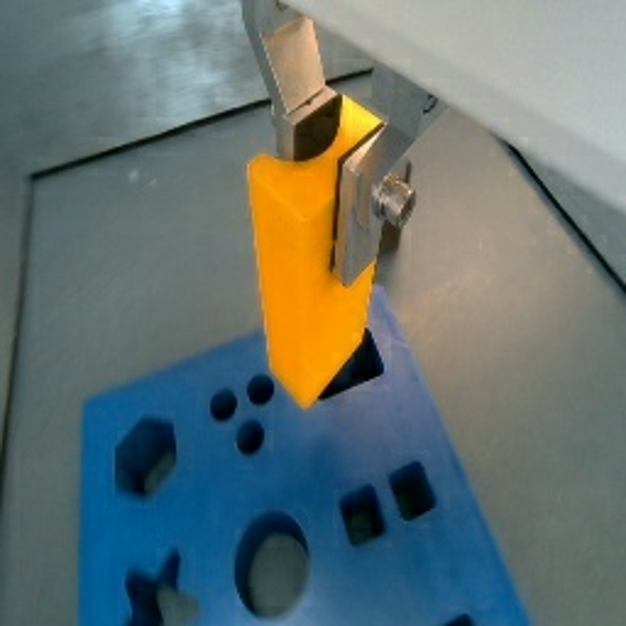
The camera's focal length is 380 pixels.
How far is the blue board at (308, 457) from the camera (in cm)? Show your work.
Physical size ≈ 23.7 cm
Opposite edges: (84, 457), (456, 457)
Size in pixels = 456 - 84 = 372 px
Distance from the camera = focal length × physical size / size in pixels = 380 × 23.7 / 372 = 24.2 cm
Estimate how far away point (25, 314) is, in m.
0.362
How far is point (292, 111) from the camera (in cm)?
12.2
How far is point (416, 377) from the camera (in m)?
0.261
